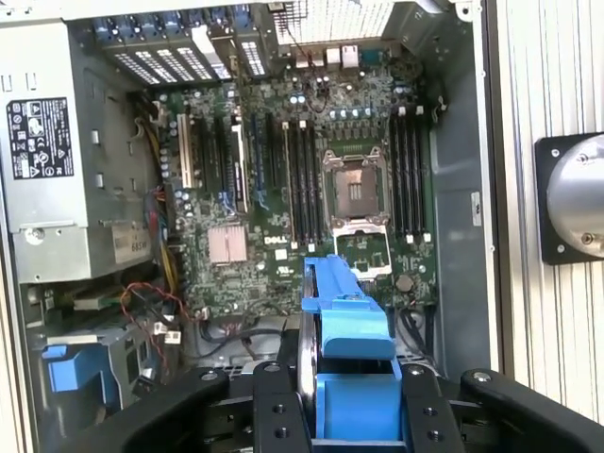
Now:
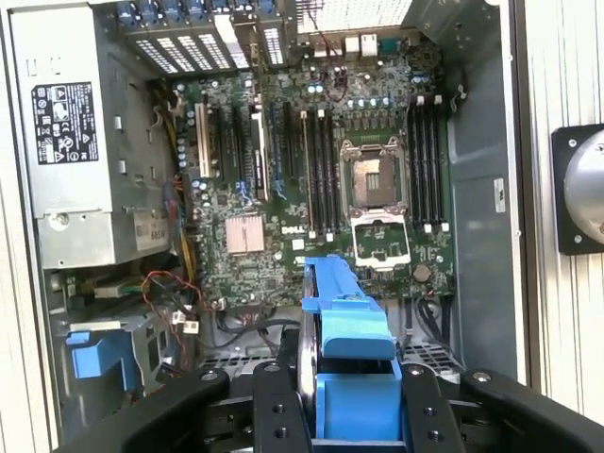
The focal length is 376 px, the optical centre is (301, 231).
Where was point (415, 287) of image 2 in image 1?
[398, 297]
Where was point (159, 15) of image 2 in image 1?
[136, 29]
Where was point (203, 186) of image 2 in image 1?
[186, 196]
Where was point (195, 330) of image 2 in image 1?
[177, 341]
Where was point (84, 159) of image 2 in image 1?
[59, 174]
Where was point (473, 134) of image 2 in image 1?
[453, 146]
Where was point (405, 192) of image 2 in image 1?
[387, 203]
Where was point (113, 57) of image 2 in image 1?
[90, 71]
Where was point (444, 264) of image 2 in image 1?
[427, 274]
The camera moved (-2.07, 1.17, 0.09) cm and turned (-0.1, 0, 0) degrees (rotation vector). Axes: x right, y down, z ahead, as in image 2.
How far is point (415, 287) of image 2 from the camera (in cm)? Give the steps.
In image 1: (398, 297)
Lens distortion: small
Without the rotation = (398, 297) rotated by (0.1, 0, 0) degrees = (398, 296)
Shift in x = 398 - 415 = -17 px
Pixels from centre = 398 - 301 = 97 px
Depth = (focal length * move right - pixels from centre * move ahead) / shift = (376 * (-2.07) - 97 * 0.09) / (-17) = (-778.32 - 8.73) / (-17) = -787.05 / (-17) = 46.3 cm
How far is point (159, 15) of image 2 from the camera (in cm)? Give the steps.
In image 1: (136, 29)
Lens distortion: small
Without the rotation = (136, 29) rotated by (0.1, 0, 0) degrees = (136, 28)
Shift in x = 136 - 159 = -23 px
Pixels from centre = 136 - 301 = -165 px
Depth = (focal length * move right - pixels from centre * move ahead) / shift = (376 * (-2.07) - (-165) * 0.09) / (-23) = (-778.32 - (-14.85)) / (-23) = -763.47 / (-23) = 33.2 cm
